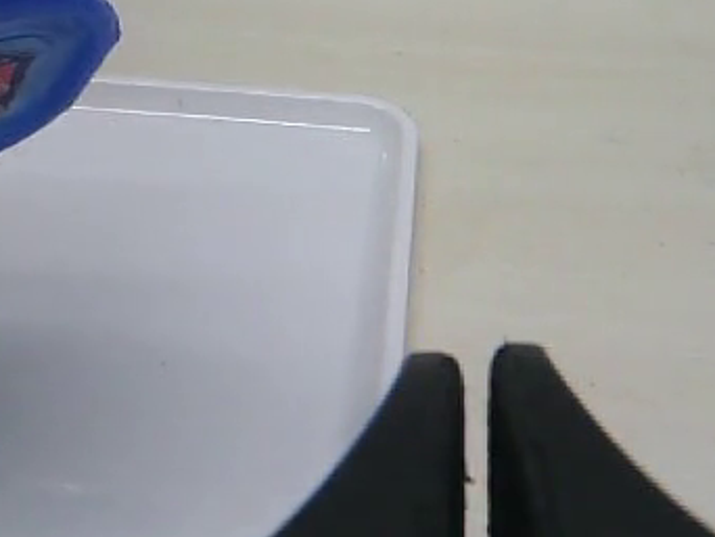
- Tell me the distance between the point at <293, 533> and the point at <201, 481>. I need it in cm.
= 27
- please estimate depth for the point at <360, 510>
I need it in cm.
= 8
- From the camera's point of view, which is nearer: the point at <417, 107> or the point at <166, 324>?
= point at <166, 324>
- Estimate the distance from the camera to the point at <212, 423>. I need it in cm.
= 36
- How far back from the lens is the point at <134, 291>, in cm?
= 41
